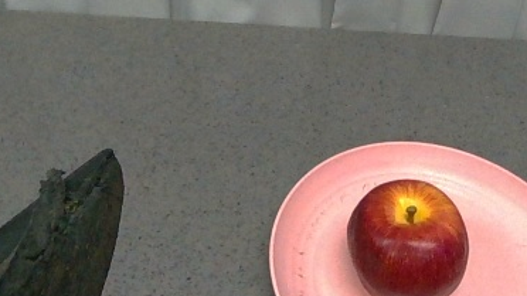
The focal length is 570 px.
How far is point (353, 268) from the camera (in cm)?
40.3
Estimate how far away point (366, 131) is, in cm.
54.5
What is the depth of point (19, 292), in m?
0.068
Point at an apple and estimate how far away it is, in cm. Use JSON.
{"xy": [408, 247], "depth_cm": 34.3}
